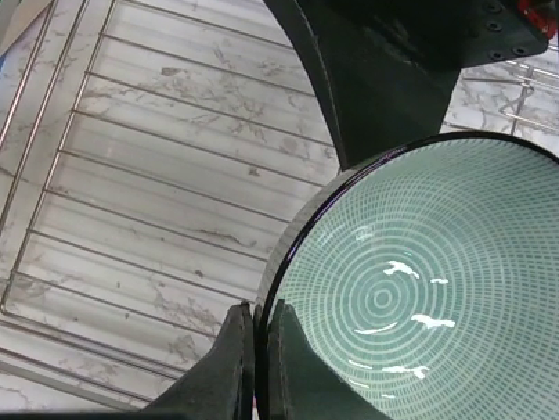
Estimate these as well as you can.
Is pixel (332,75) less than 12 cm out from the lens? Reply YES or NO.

NO.

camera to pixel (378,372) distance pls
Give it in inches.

Somewhere near 7.4 in.

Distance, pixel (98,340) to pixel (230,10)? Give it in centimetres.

Around 26.6 cm.

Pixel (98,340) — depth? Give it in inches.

About 14.9 in from the camera.

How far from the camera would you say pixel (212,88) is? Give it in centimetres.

Around 41.5 cm.

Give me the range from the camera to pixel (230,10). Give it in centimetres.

Roughly 42.7 cm.

